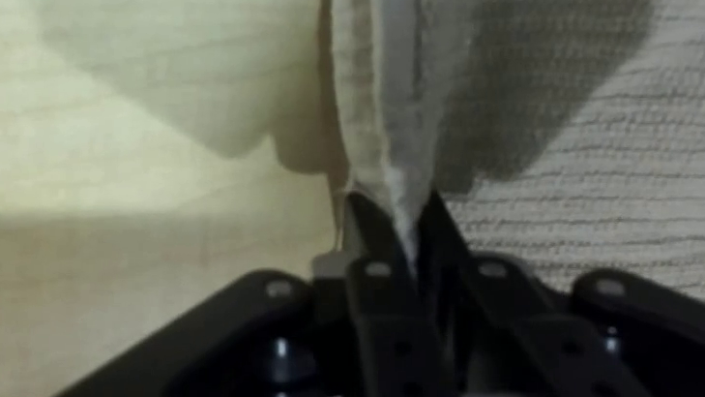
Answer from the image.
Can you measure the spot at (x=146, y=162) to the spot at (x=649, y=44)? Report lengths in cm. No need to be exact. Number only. 12
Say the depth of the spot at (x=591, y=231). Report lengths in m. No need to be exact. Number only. 0.18
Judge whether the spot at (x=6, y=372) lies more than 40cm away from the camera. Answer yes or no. no
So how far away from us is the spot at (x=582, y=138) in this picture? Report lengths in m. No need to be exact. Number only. 0.18
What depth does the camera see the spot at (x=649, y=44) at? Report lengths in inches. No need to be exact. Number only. 7
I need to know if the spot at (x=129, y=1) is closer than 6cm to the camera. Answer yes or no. no
